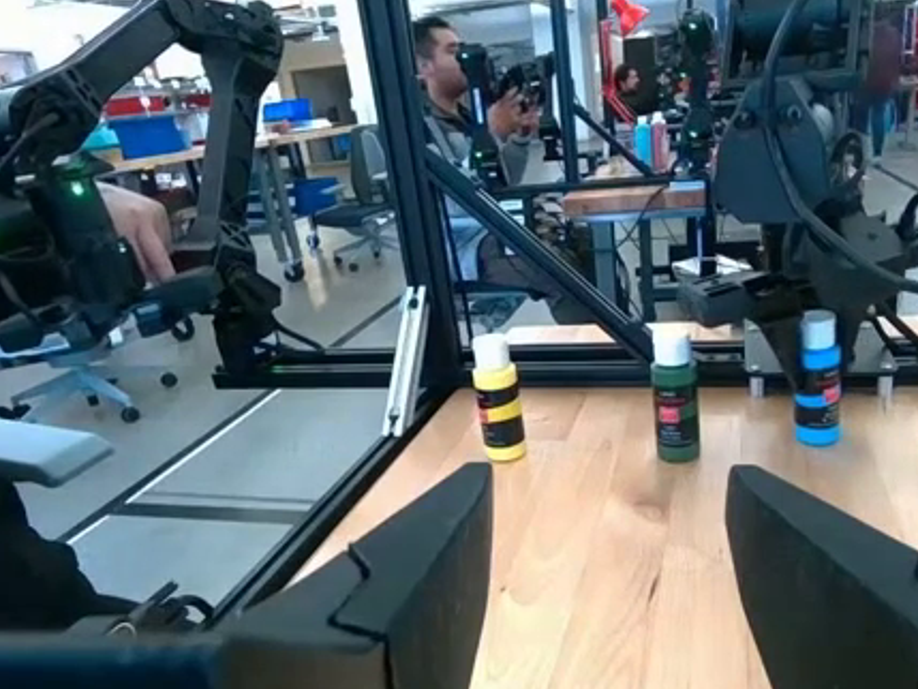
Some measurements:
what's the forward distance to the yellow bottle seen at [497, 373] from the fingertips along the gripper's pointing direction
Use centimetres. Round it. Tell me briefly.
About 40 centimeters, forward only.
How far in front of the end effector tip, along its axis, is the green bottle seen at [672, 371], in centimetres? Round it. Tell me briefly.
Approximately 38 centimeters.
how far left or right do the fingers have to go to be in line with the green bottle seen at [672, 371]
Use centimetres. Round it. Answer in a sentence.
It comes to 7 centimeters to the right.
